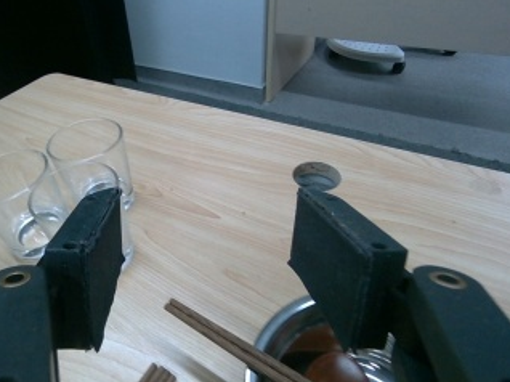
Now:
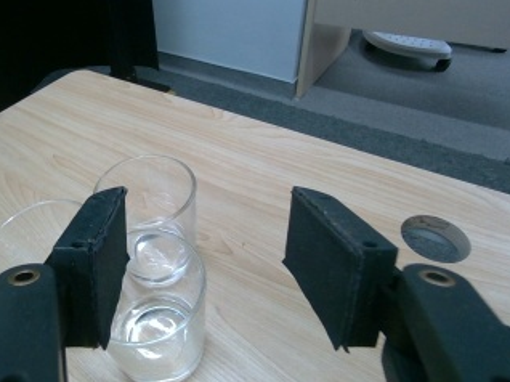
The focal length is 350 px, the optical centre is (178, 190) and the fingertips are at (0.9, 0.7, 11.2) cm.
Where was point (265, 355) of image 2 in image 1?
[177, 257]
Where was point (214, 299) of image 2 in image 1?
[142, 225]
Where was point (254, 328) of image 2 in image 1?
[171, 241]
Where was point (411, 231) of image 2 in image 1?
[308, 177]
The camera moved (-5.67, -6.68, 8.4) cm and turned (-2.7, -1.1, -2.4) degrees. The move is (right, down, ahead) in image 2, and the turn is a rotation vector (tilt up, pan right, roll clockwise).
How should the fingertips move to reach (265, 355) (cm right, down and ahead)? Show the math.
Same point in image 1: (177, 257)
Lens distortion: small
Without the rotation = (177, 257) rotated by (2.7, 1.1, 2.4) degrees = (181, 240)
Parallax in y = 240 − 355 = -115 px
Pixels from centre = 240 − 190 = 50 px
Depth = (focal length × move down − pixels from centre × move ahead) / parallax = (350 × (-6.68) − 50 × 8.4) / (-115) = (-2338 − 420) / (-115) = -2758 / (-115) = 24.0 cm
Right of the camera = (x − centre x) × depth / focal length = (265 − 178) × 24.0 / 350 = 6.0 cm
Down from the camera = (y − centre y) × depth / focal length = (355 − 190) × 24.0 / 350 = 11.3 cm
From the fingertips = (right, down, depth) − fingertips = (6.0, 11.3, 24.0) − (0.9, 0.7, 11.2) = (5.1, 10.6, 12.8) cm
Is that point where the fingertips would close? no
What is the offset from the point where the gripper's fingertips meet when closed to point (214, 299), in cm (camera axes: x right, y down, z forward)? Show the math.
Same point in image 1: (142, 225)
Lens distortion: small
Without the rotation = (142, 225) rotated by (2.7, 1.1, 2.4) degrees = (148, 207)
Parallax in y = 207 − 299 = -92 px
Pixels from centre = 207 − 190 = 17 px
Depth = (focal length × move down − pixels from centre × move ahead) / parallax = (350 × (-6.68) − 17 × 8.4) / (-92) = (-2338 − 142.8) / (-92) = -2480.8 / (-92) = 27.0 cm
Right of the camera = (x − centre x) × depth / focal length = (214 − 178) × 27.0 / 350 = 2.8 cm
Down from the camera = (y − centre y) × depth / focal length = (299 − 190) × 27.0 / 350 = 8.4 cm
From the fingertips = (right, down, depth) − fingertips = (2.8, 8.4, 27.0) − (0.9, 0.7, 11.2) = (1.9, 7.7, 15.8) cm
Is that point where the fingertips would close? no
